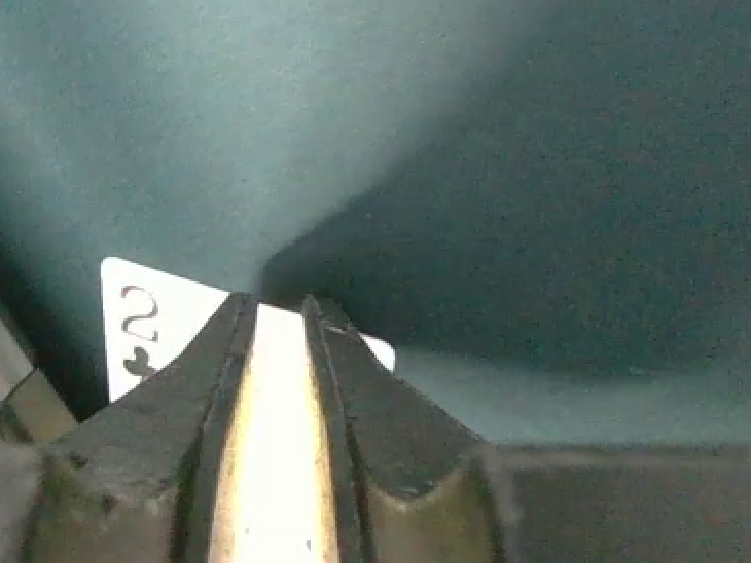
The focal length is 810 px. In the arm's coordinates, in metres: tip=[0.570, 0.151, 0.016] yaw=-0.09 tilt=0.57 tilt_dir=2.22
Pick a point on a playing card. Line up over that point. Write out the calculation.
Playing card: pixel (142, 319)
Spot straight below the gripper: (286, 302)
Offset right in the picture ≈ -0.032 m
Offset up in the picture ≈ -0.012 m
Picture right, in the arm's axes = (cos(yaw), sin(yaw)) = (cos(-0.09), sin(-0.09)) = (0.996, -0.090)
Picture up, in the arm's axes = (-sin(yaw), cos(yaw)) = (0.090, 0.996)
Move = offset right * picture right + offset up * picture up = -0.032 * (0.996, -0.090) + (-0.012) * (0.090, 0.996) = (-0.033, -0.009) m
Target = tip + move = (0.570, 0.151) + (-0.033, -0.009) = (0.537, 0.142) m
Length of the move = sqrt((-0.033)^2 + (-0.009)^2) = 0.034 m
Lined up before the move (within 0.02 m)? 0.034 >= 0.02, so no
